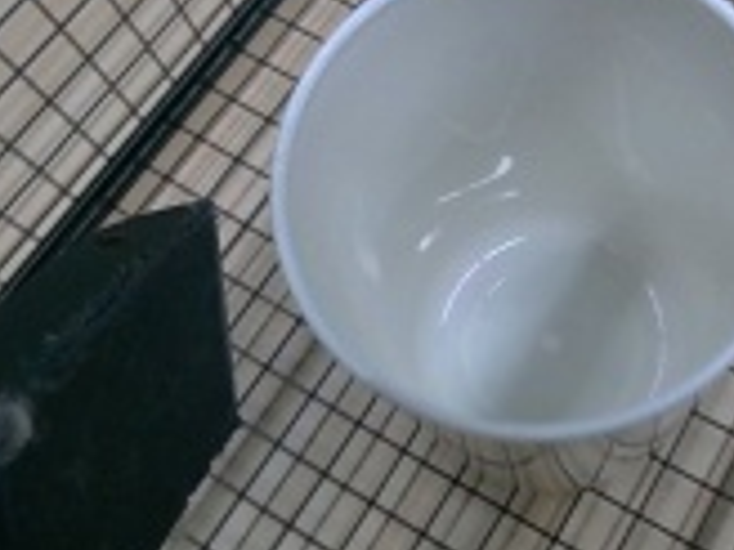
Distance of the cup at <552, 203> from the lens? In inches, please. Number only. 8.9
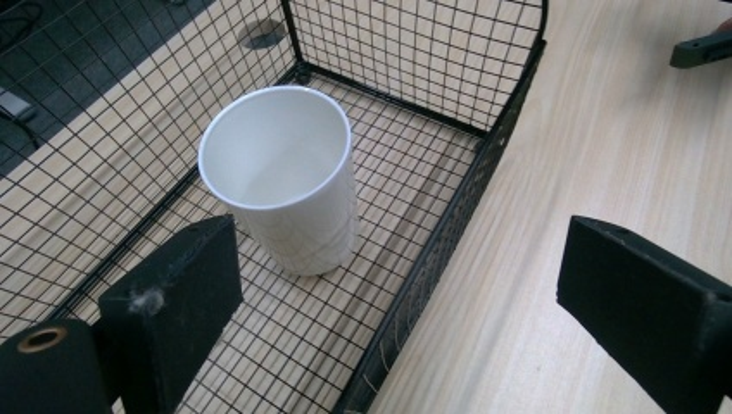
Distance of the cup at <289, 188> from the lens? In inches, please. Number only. 10.4
